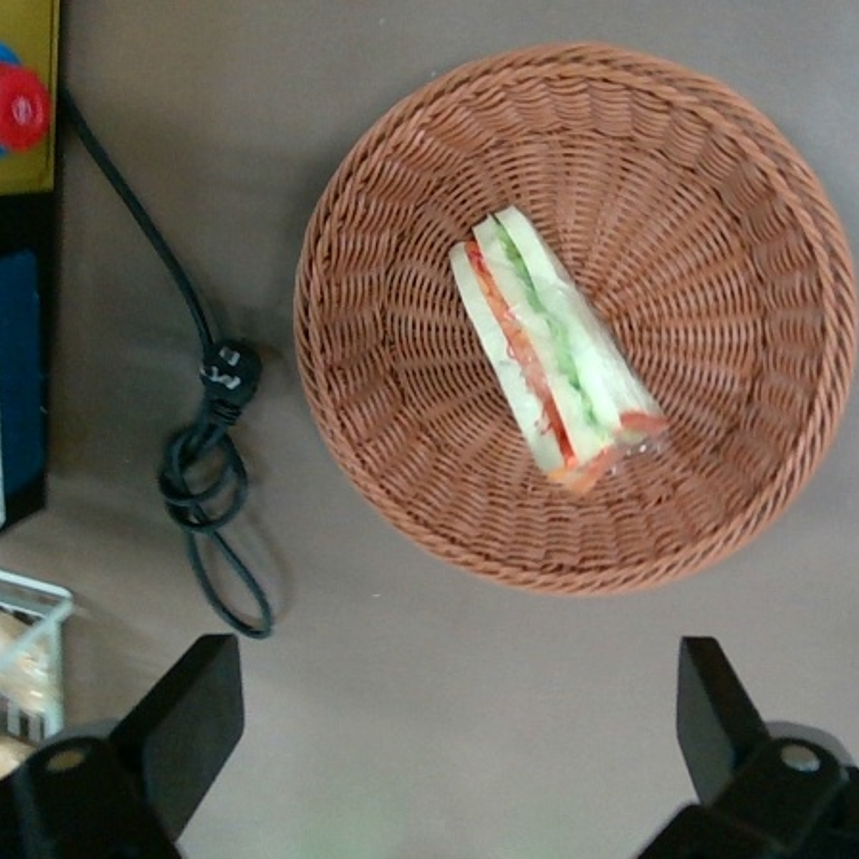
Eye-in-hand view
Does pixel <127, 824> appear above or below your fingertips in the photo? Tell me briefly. Pixel <127, 824> appears below the fingertips in the photo.
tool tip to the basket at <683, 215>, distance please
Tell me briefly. 30 centimetres.
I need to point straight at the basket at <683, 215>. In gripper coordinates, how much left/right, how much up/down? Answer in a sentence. Aligning the claw with the basket at <683, 215> in gripper coordinates takes 10 centimetres to the right and 11 centimetres up.
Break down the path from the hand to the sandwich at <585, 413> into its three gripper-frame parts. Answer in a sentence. You'd move 4 centimetres to the right, 2 centimetres up and 17 centimetres forward.
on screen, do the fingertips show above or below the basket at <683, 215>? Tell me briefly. In the photo, the fingertips are below the basket at <683, 215>.
